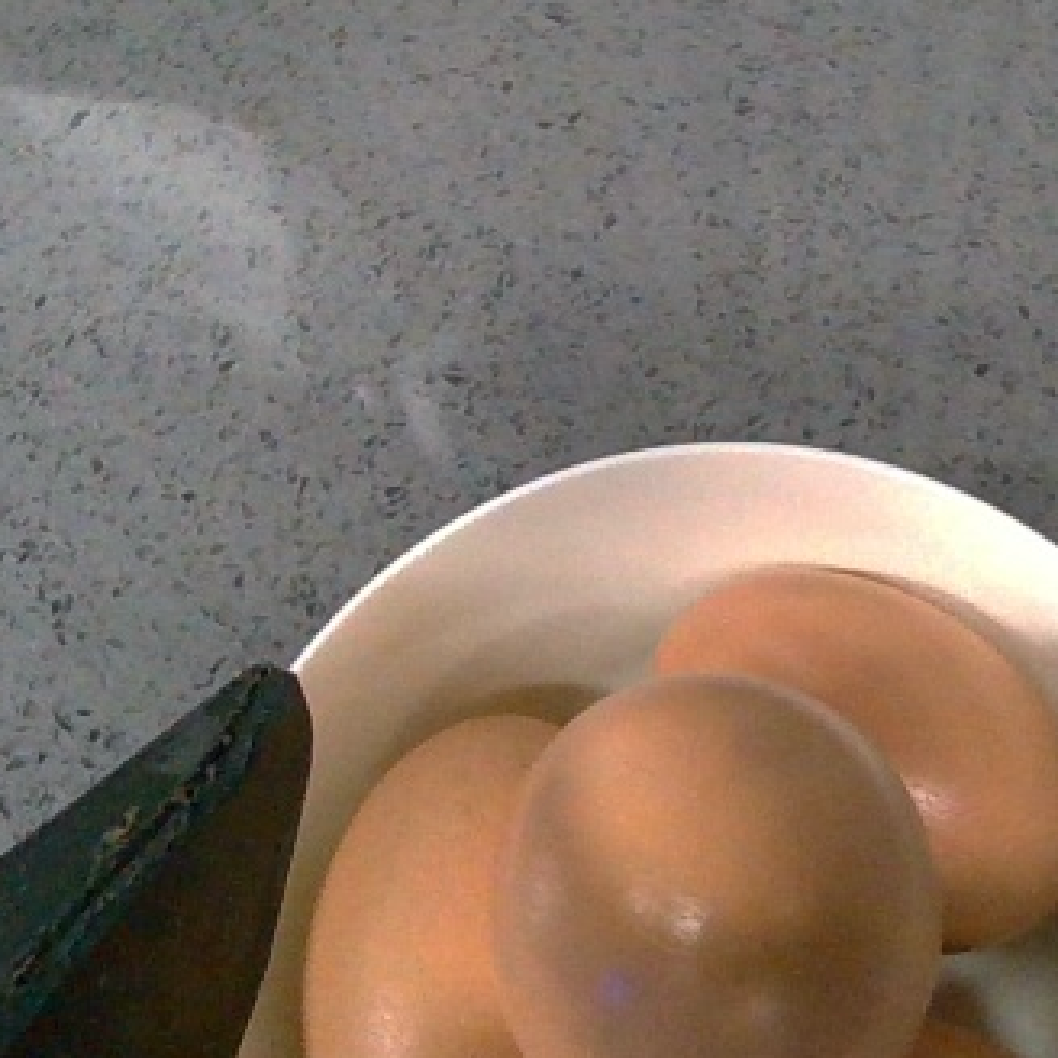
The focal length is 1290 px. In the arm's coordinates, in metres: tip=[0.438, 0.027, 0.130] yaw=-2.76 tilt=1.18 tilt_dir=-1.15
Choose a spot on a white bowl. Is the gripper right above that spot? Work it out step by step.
White bowl: at (485, 595)
Going straight down, the gripper lands at: (802, 733)
Offset right in the image ≈ -0.039 m
Offset up in the image ≈ 0.036 m
Image right, in the arm's axes = (cos(yaw), sin(yaw)) = (cos(-2.76), sin(-2.76)) = (-0.928, -0.372)
Image up, in the arm's axes = (-sin(yaw), cos(yaw)) = (0.372, -0.928)
Move = offset right × image right + offset up × image up = -0.039 × (-0.928, -0.372) + 0.036 × (0.372, -0.928) = (0.050, -0.019) m
Goal = tip + move = (0.438, 0.027) + (0.050, -0.019) = (0.488, 0.008) m
Distance to move = √(0.050² + (-0.019)²) = 0.053 m
Lined up (within 0.02 m)? 0.053 ≥ 0.02, so no
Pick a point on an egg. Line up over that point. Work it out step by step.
Egg: at (972, 740)
Going straight down, the gripper lands at: (802, 733)
Offset right in the image ≈ 0.019 m
Offset up in the image ≈ 0.017 m
Image right, in the arm's axes = (cos(yaw), sin(yaw)) = (cos(-2.76), sin(-2.76)) = (-0.928, -0.372)
Image up, in the arm's axes = (-sin(yaw), cos(yaw)) = (0.372, -0.928)
Move = offset right × image right + offset up × image up = 0.019 × (-0.928, -0.372) + 0.017 × (0.372, -0.928) = (-0.011, -0.023) m
Goal = tip + move = (0.438, 0.027) + (-0.011, -0.023) = (0.427, 0.004) m
Distance to move = √((-0.011)² + (-0.023)²) = 0.025 m
Already lined up (within 0.02 m)? 0.025 ≥ 0.02, so no
